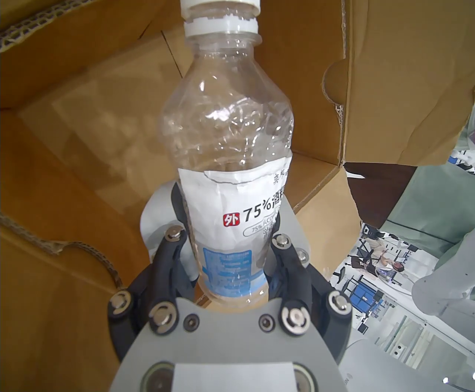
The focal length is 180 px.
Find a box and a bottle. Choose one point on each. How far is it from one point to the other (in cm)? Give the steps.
Box: at (88, 72), depth ≈ 17.4 cm
Bottle: at (226, 121), depth ≈ 6.5 cm
Difference in the image plane ≈ 18.2 cm
Depth difference = 17.4 − 6.5 = 10.9 cm
Distance = √(difference in the image plane² + depth difference²) = √(18.2² + 10.9²) = 21.2 cm
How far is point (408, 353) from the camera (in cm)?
352.6
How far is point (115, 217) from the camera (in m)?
0.233
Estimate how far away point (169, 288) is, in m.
0.068
